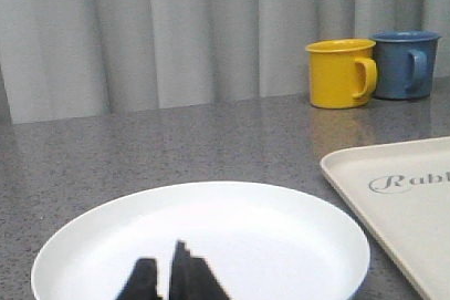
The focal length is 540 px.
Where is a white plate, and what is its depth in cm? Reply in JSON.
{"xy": [261, 252], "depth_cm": 33.3}
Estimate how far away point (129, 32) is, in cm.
70.5
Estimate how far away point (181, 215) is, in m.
0.392
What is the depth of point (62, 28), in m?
0.687
